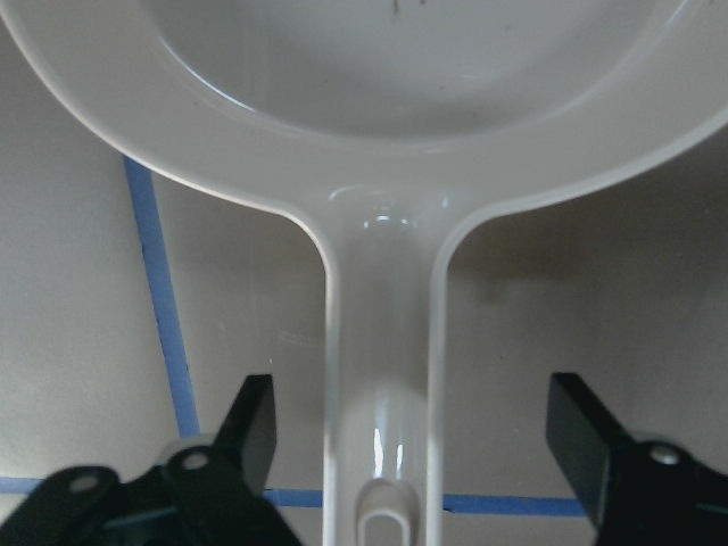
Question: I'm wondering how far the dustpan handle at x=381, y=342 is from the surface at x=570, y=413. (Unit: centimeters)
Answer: approx. 5.4 centimeters

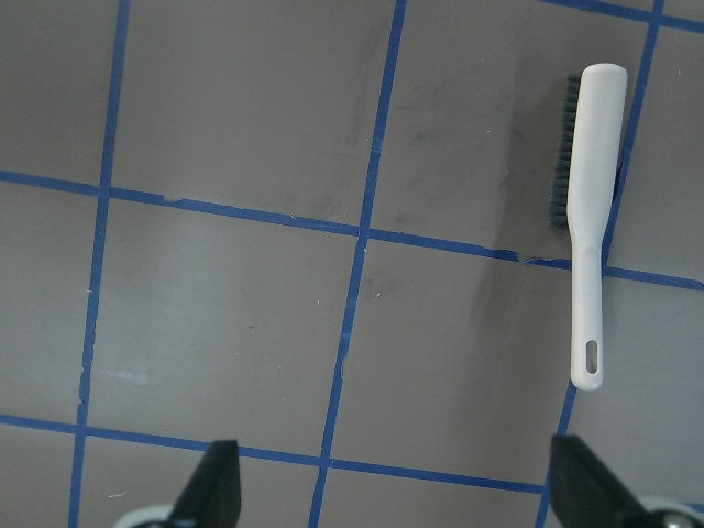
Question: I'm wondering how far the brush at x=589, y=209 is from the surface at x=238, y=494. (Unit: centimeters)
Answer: approx. 39.5 centimeters

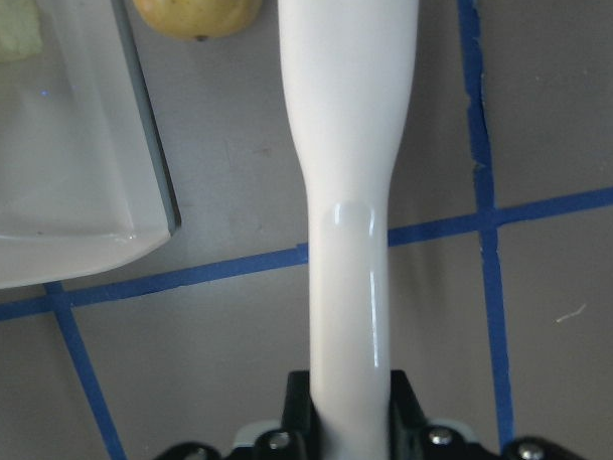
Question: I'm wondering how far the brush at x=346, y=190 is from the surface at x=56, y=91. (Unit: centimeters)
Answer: approx. 16.9 centimeters

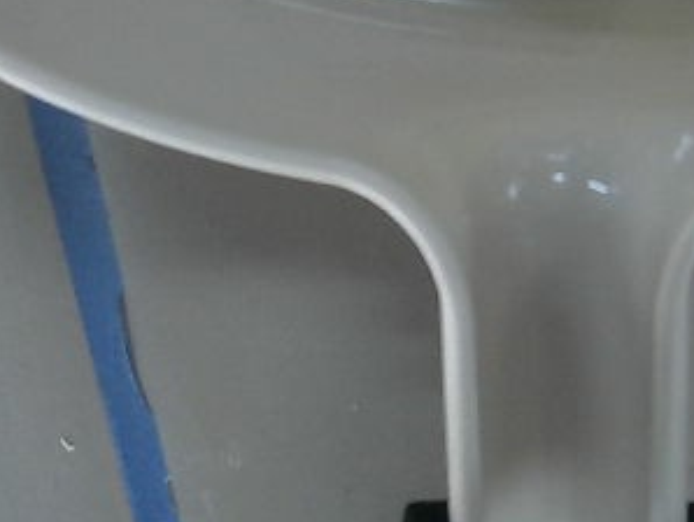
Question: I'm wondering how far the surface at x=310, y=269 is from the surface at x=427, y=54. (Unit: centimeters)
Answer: approx. 5.6 centimeters

